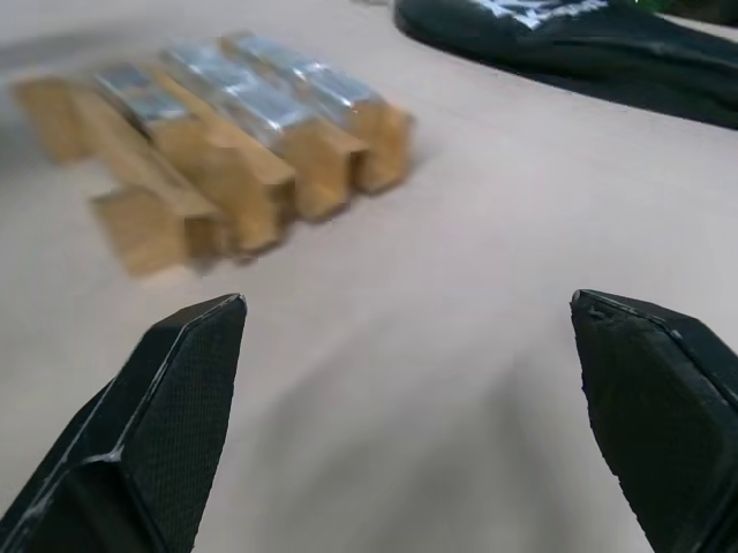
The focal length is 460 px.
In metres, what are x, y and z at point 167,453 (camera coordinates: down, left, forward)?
(0.025, 0.028, 0.064)

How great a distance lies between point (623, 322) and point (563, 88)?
1.221 feet

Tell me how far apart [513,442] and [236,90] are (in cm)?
23.3

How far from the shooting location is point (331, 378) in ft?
0.55

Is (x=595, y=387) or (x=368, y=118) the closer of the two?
(x=595, y=387)

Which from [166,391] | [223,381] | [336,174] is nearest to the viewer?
[166,391]

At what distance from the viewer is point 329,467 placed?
128 millimetres

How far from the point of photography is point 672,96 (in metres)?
0.35

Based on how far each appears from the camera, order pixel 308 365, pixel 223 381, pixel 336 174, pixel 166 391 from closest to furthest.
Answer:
pixel 166 391, pixel 223 381, pixel 308 365, pixel 336 174

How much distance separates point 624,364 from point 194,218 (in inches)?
6.79

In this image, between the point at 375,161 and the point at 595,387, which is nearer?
the point at 595,387

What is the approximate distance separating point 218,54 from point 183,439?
30.1 cm

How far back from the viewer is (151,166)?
0.23 metres

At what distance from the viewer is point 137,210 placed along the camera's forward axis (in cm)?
19.3

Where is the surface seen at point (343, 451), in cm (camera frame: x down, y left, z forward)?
(5.3, 0.6, 13.6)

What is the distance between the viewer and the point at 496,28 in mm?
406

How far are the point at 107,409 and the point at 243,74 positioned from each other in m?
0.26

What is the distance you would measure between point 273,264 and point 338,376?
0.245 ft

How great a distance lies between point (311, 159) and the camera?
0.782ft

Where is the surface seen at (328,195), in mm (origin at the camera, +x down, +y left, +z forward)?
(-42, 19, 243)

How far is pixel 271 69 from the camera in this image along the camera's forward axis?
0.968 feet

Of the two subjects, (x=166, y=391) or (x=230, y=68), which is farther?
(x=230, y=68)

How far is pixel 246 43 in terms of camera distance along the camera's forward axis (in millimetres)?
321
